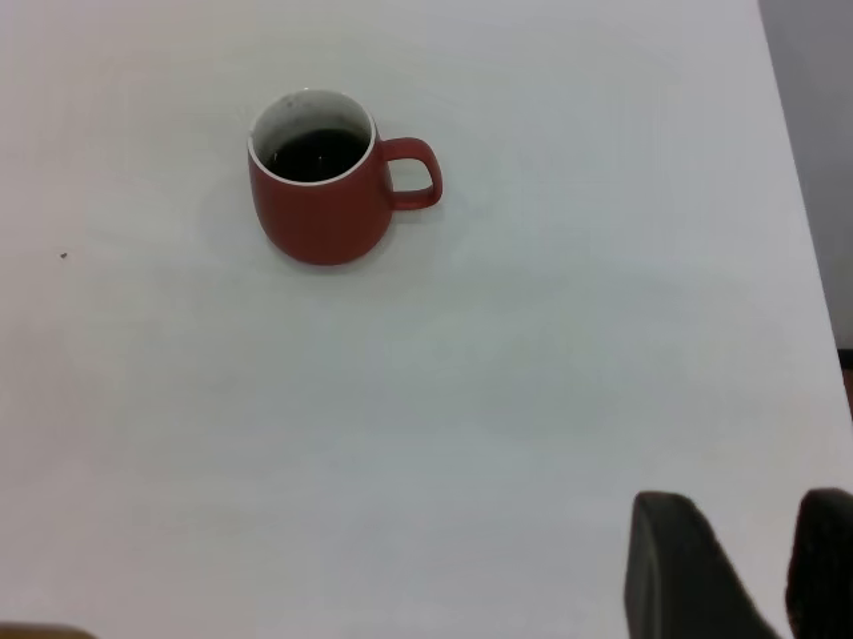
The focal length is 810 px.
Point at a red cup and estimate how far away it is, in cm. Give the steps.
Location: (325, 187)
Endpoints: (281, 99), (381, 237)
Apparent size = √((381 − 281)² + (237 − 99)²) = 170 px
True size ≈ 11.2 cm
Distance = focal length × true size / apparent size = 810 × 11.2 / 170 = 53.4 cm
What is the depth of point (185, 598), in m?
0.46
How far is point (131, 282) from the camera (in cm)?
56.0
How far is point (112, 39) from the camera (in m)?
0.68
